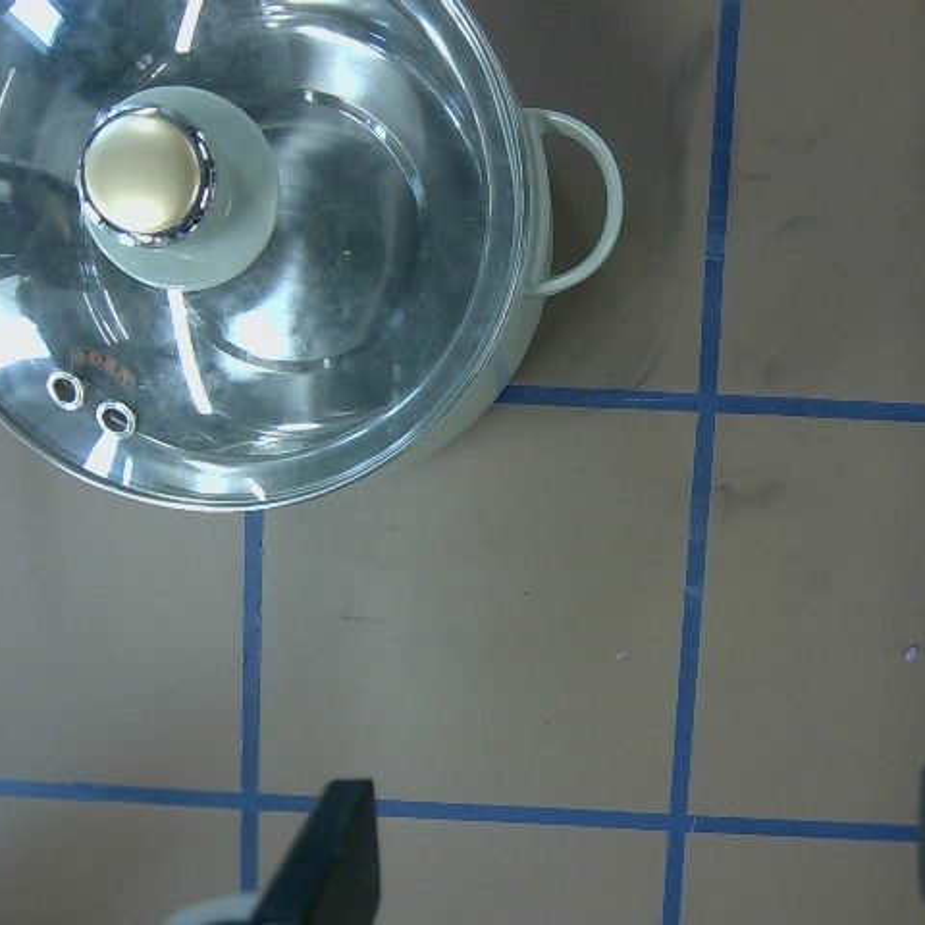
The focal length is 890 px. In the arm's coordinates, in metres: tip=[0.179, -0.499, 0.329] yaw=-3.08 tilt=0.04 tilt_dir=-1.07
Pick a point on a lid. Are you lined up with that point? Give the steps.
Lid: pixel (243, 212)
Going straight down, the gripper lands at: (610, 535)
Offset right in the image ≈ -0.124 m
Offset up in the image ≈ 0.136 m
Image right, in the arm's axes = (cos(yaw), sin(yaw)) = (cos(-3.08), sin(-3.08)) = (-0.998, -0.062)
Image up, in the arm's axes = (-sin(yaw), cos(yaw)) = (0.062, -0.998)
Move = offset right · image right + offset up · image up = -0.124 · (-0.998, -0.062) + 0.136 · (0.062, -0.998) = (0.132, -0.128) m
Target = tip + move = (0.179, -0.499) + (0.132, -0.128) = (0.311, -0.627) m
Length of the move = √(0.132² + (-0.128)²) = 0.184 m
Lined up (within 0.02 m)? 0.184 ≥ 0.02, so no
